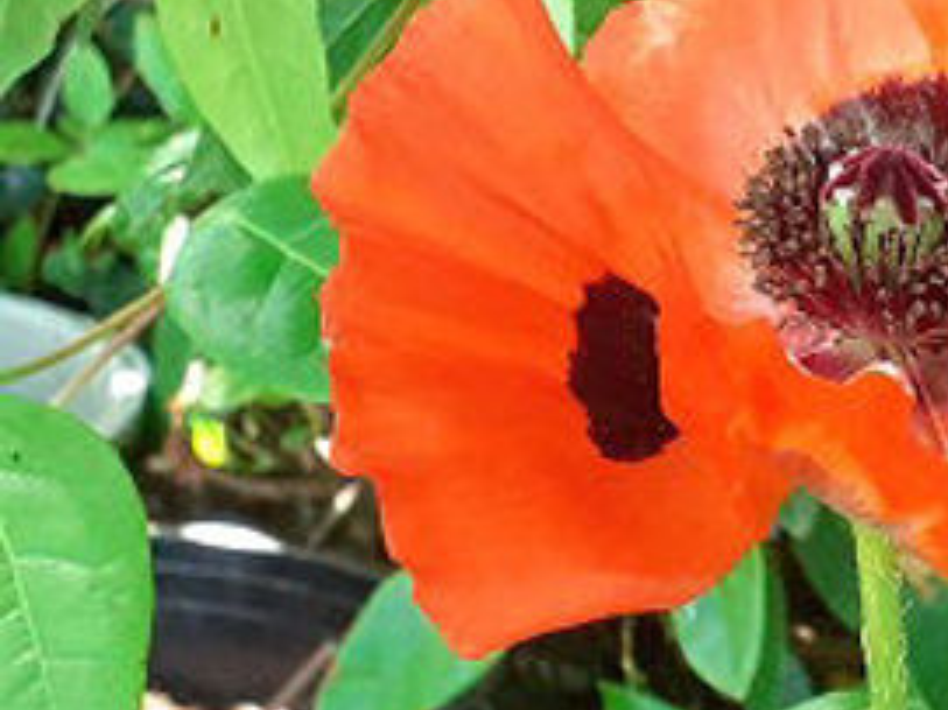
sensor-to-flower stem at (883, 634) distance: 0.630 m
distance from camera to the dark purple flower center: 0.681 m
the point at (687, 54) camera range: 0.672 m
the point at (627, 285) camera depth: 0.636 m
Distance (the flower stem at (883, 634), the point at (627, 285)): 0.060 m
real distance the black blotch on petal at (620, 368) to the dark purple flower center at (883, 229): 0.064 m
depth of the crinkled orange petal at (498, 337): 0.616 m
